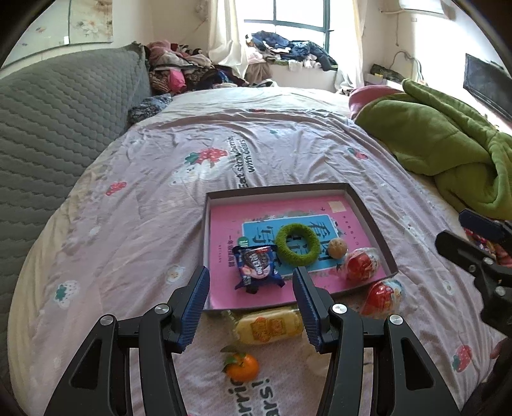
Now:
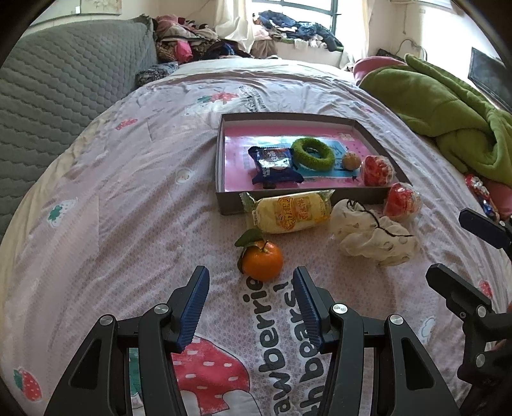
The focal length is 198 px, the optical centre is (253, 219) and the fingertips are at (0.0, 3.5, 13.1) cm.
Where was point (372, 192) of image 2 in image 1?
[353, 290]
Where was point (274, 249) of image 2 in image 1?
[251, 361]
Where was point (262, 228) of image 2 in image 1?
[242, 341]
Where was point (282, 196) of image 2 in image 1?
[259, 314]
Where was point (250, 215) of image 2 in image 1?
[231, 331]
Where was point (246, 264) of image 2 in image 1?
[228, 372]
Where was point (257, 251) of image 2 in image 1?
[237, 367]
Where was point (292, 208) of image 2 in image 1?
[268, 327]
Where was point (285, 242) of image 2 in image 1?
[263, 349]
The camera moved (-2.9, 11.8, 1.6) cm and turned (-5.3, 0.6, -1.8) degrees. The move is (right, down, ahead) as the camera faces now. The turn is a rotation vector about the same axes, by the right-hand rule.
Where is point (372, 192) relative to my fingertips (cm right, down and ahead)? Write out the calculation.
Same point in image 1: (353, 290)
Lens distortion: too large to triangulate
Depth by eye: about 23.2 cm
Right of the camera: about 16.2 cm
Down from the camera: about -3.7 cm
Offset = (right, down, depth) - fingertips = (16.2, -3.7, 23.2) - (0.0, 3.5, 13.1) = (16.2, -7.2, 10.1) cm
Is that point where the fingertips would close? no
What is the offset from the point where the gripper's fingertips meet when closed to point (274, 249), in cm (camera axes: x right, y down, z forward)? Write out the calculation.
Same point in image 1: (251, 361)
Lens distortion: too large to triangulate
Depth by eye: about 18.1 cm
Right of the camera = (x - centre x) * depth / focal length = (274 - 253) * 18.1 / 198 = 1.9 cm
Down from the camera = (y - centre y) * depth / focal length = (249 - 219) * 18.1 / 198 = 2.7 cm
Offset = (right, down, depth) - fingertips = (1.9, 2.7, 18.1) - (0.0, 3.5, 13.1) = (1.9, -0.8, 5.0) cm
Is that point where the fingertips would close? no
